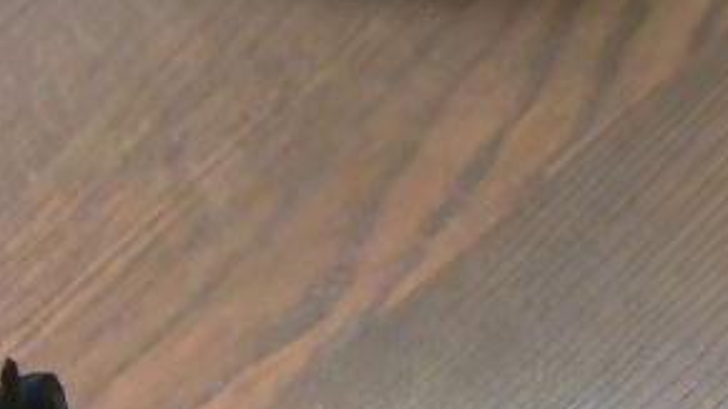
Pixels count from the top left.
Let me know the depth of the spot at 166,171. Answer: It's roughly 32.4 centimetres from the lens.
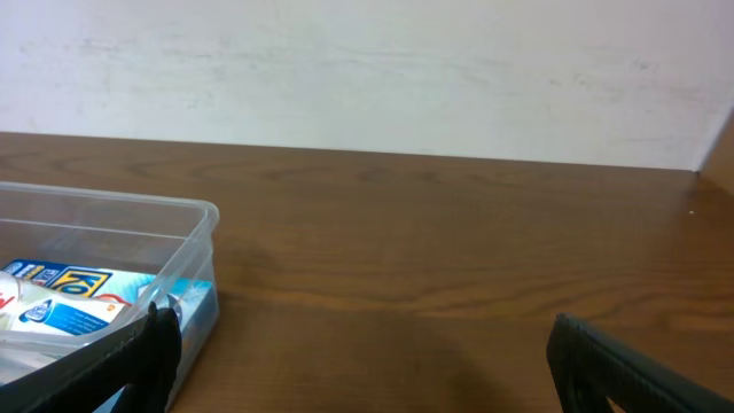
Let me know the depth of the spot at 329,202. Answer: It's roughly 47.3 centimetres from the lens.
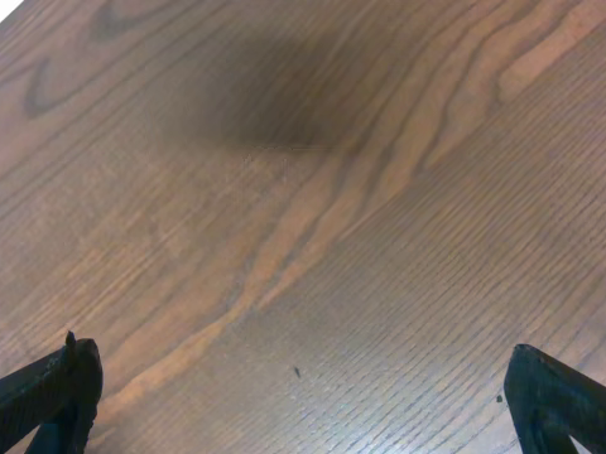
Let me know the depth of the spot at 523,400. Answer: It's roughly 8.8 centimetres from the lens.
